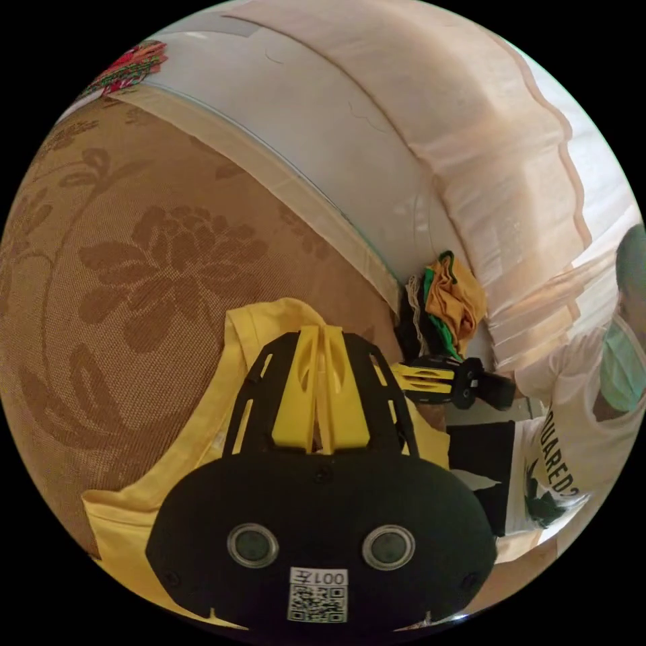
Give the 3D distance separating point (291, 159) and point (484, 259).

About 72.1 centimeters.

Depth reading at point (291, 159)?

It's 40.0 centimeters away.

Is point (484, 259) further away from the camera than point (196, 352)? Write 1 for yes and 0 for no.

1

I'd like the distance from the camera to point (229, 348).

Approximately 19.7 centimeters.

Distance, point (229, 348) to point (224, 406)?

Around 6.3 centimeters, point to point.

